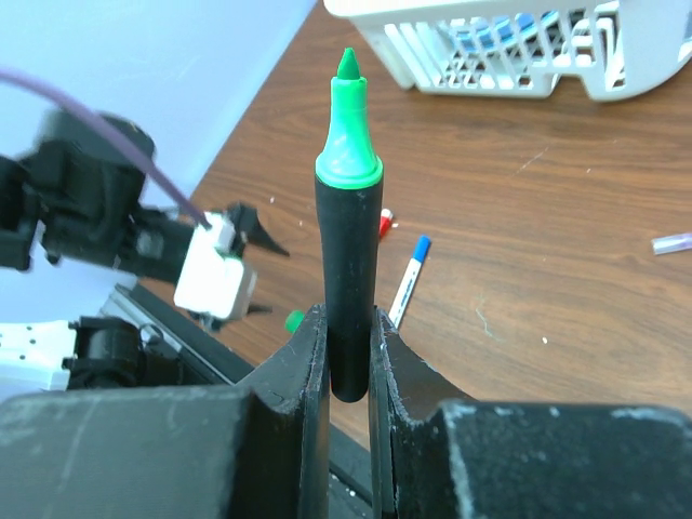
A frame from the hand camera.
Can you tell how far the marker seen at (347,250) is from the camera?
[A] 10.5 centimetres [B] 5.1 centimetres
[A] 10.5 centimetres
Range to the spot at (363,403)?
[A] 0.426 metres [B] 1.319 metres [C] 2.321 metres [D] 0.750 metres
[A] 0.426 metres
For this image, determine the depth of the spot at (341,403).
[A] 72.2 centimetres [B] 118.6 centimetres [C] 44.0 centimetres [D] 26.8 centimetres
[C] 44.0 centimetres
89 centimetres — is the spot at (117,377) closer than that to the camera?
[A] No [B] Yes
[B] Yes
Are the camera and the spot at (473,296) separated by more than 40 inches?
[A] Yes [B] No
[B] No
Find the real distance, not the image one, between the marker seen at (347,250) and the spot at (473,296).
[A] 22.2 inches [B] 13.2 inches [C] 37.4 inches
[B] 13.2 inches
